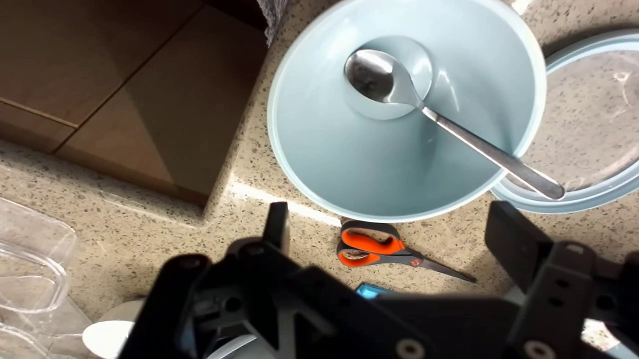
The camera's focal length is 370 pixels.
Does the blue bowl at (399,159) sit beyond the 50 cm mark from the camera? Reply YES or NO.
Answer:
NO
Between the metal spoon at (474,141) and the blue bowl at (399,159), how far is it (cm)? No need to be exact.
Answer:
8 cm
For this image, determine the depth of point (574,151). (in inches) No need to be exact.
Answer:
14 in
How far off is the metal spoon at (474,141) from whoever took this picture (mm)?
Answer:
279 mm
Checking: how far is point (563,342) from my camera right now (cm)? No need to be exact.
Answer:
7 cm
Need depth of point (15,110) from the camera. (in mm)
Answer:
450 mm
